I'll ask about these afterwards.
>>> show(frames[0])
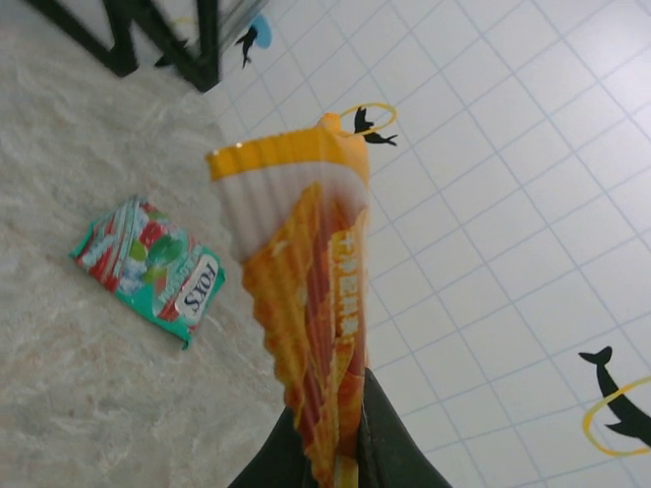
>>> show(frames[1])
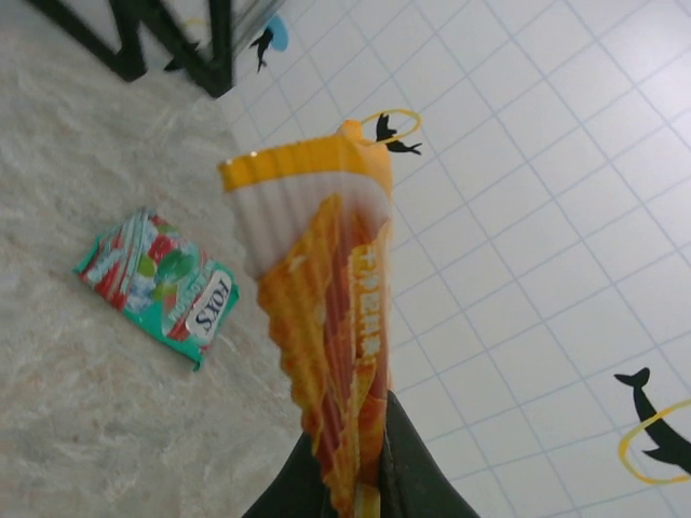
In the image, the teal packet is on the left.
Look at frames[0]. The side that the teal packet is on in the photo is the left.
